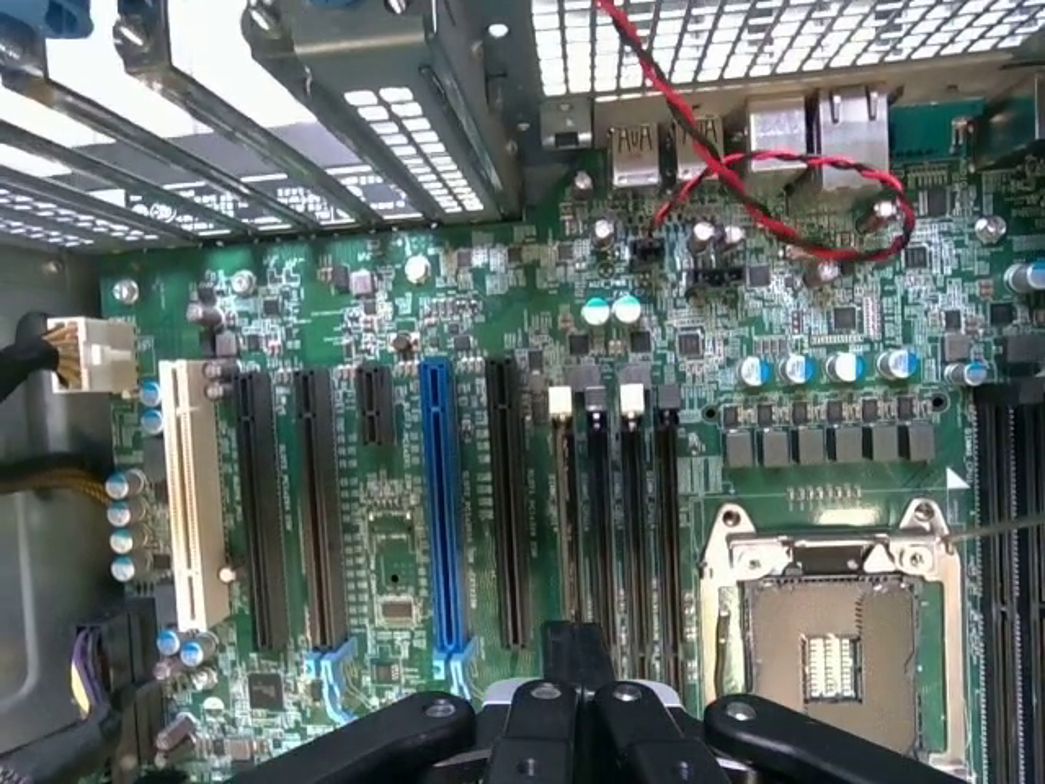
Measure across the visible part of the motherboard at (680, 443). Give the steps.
True size: about 28.3 cm
Edge pixels: (115, 443), (1013, 443)
Size in the image = 1013 - 115 = 898 px
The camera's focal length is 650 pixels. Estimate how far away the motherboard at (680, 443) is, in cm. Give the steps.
Distance = focal length * true size / size in the image = 650 * 28.3 / 898 = 20.5 cm
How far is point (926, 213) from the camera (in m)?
0.188
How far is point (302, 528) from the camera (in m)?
0.208
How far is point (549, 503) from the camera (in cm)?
20.3
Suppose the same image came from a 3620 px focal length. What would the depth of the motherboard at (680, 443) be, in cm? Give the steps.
Distance = focal length * true size / size in the image = 3620 * 28.3 / 898 = 114.1 cm
